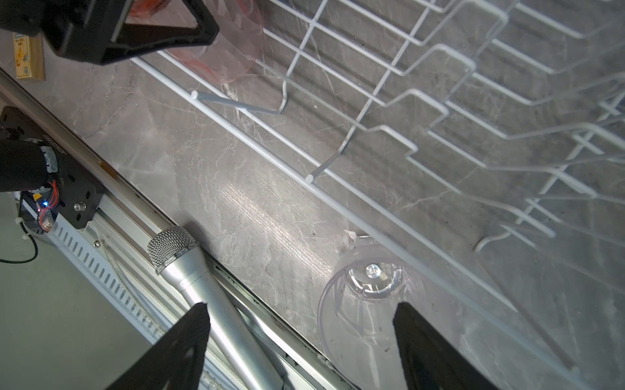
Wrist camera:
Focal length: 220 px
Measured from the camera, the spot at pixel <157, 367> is 6.1 cm away.
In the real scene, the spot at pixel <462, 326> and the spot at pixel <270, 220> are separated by 21.2 cm, point to point.
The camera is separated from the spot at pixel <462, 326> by 20.8 cm.
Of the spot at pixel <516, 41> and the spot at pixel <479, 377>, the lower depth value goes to the spot at pixel <479, 377>.
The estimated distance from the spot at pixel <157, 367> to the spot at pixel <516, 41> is 29.9 cm.
